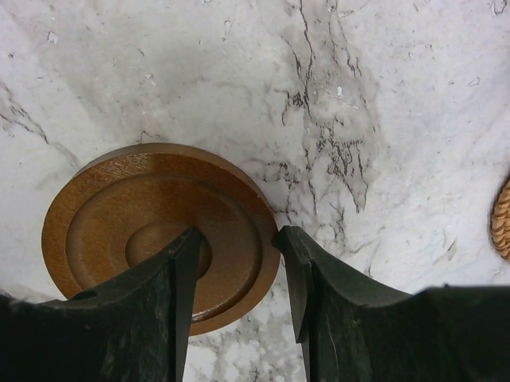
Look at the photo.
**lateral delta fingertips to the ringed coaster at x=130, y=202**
left 4.8 cm

